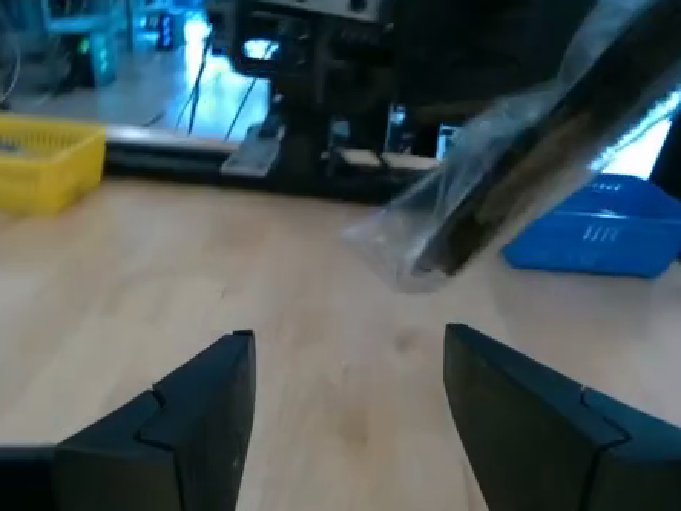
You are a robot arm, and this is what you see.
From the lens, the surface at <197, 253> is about thirty-nine centimetres away.
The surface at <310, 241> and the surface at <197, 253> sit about ten centimetres from each other.
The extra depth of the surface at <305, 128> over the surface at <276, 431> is twenty-six centimetres.
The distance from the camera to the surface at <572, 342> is thirty-four centimetres.
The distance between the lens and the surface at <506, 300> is thirty-eight centimetres.
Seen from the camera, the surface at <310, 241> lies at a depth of forty-three centimetres.
